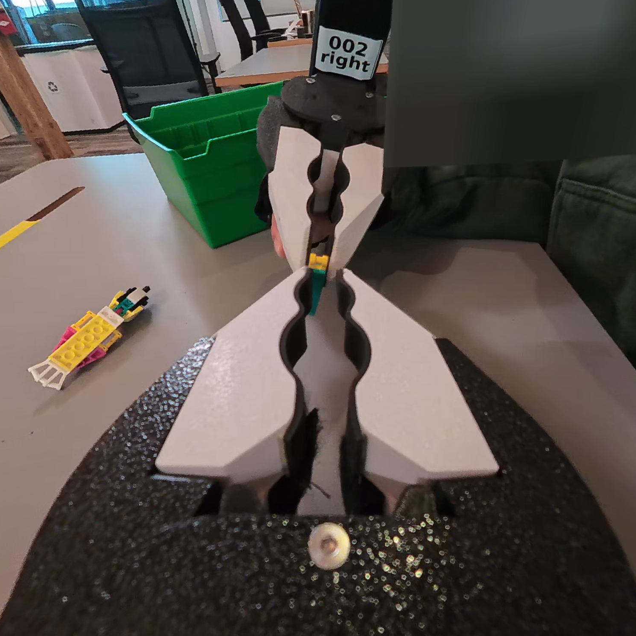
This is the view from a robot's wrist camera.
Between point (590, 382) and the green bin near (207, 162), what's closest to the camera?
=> Point (590, 382) is closest.
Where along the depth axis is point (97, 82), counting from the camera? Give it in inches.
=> It's roughly 138.1 inches from the lens.
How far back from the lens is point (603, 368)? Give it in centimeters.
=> Depth: 21.0 centimeters.
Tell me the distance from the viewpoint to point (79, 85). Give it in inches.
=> Approximately 134.6 inches.
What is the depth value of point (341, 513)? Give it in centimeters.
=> About 16.7 centimeters from the camera.
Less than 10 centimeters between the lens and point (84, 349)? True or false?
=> false
